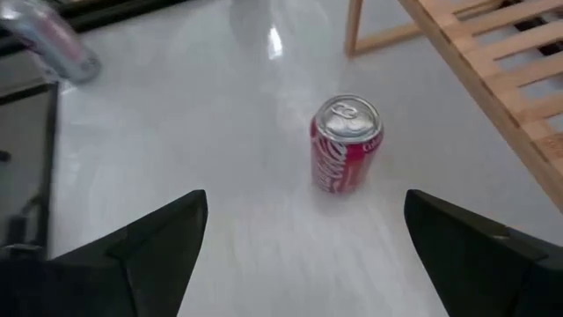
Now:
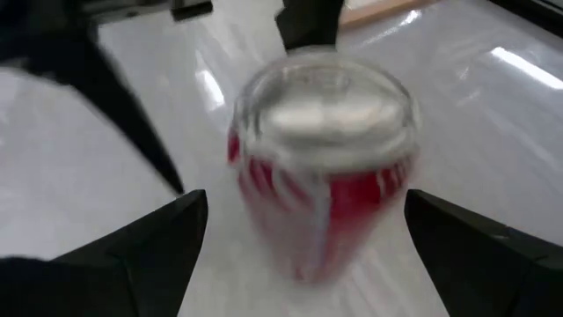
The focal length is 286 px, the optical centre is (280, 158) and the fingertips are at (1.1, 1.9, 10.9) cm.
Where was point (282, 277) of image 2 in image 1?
[322, 189]
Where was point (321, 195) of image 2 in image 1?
[343, 151]
